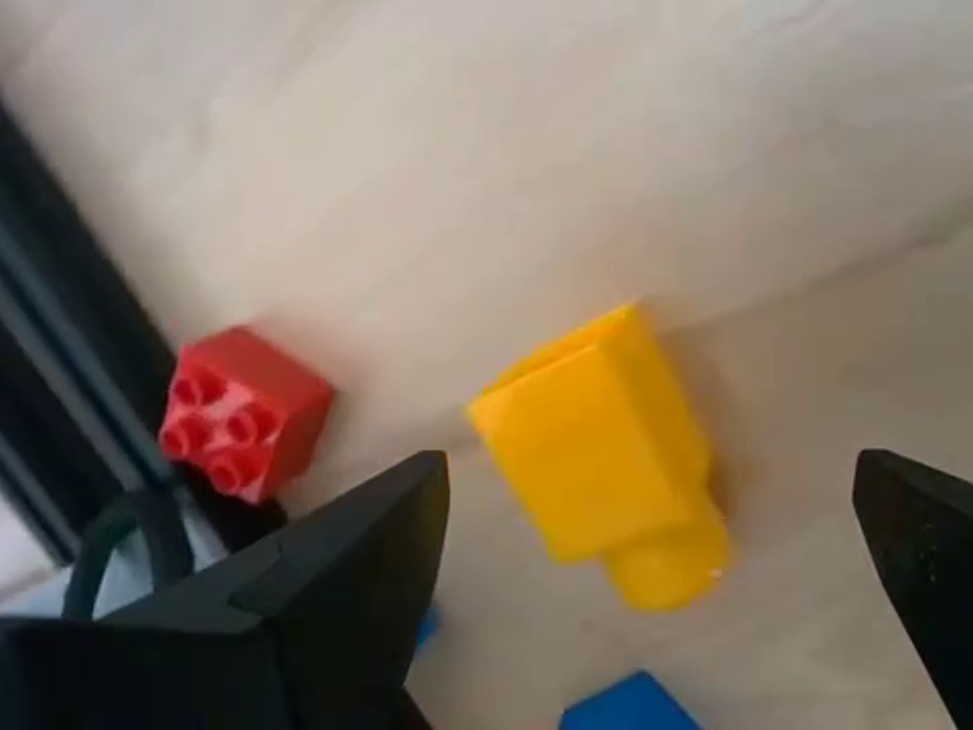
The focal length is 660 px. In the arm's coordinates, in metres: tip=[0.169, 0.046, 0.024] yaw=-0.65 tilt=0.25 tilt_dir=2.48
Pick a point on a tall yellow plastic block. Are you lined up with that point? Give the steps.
Tall yellow plastic block: at (582, 418)
Going straight down, the gripper lands at: (652, 465)
Gap right in the image ≈ -0.012 m
Gap up in the image ≈ 0.008 m
Image right, in the arm's axes = (cos(yaw), sin(yaw)) = (cos(-0.65), sin(-0.65)) = (0.796, -0.605)
Image up, in the arm's axes = (-sin(yaw), cos(yaw)) = (0.605, 0.796)
Move = gap right × image right + gap up × image up = -0.012 × (0.796, -0.605) + 0.008 × (0.605, 0.796) = (-0.005, 0.014) m
Goal = tip + move = (0.169, 0.046) + (-0.005, 0.014) = (0.164, 0.060) m
Length of the move = √((-0.005)² + 0.014²) = 0.015 m
Lined up (within 0.02 m)? 0.015 < 0.02, so yes
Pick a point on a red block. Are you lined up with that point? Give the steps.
Red block: at (248, 406)
Going straight down, the gripper lands at: (652, 465)
Gap right in the image ≈ -0.099 m
Gap up in the image ≈ -0.005 m, ignoring height (the point only appears above the landing spot because of the viewpoint)
Image right, in the arm's axes = (cos(yaw), sin(yaw)) = (cos(-0.65), sin(-0.65)) = (0.796, -0.605)
Image up, in the arm's axes = (-sin(yaw), cos(yaw)) = (0.605, 0.796)
Move = gap right × image right + gap up × image up = -0.099 × (0.796, -0.605) + (-0.005) × (0.605, 0.796) = (-0.082, 0.056) m
Goal = tip + move = (0.169, 0.046) + (-0.082, 0.056) = (0.087, 0.102) m
Length of the move = √((-0.082)² + 0.056²) = 0.099 m
Lined up (within 0.02 m)? 0.099 ≥ 0.02, so no
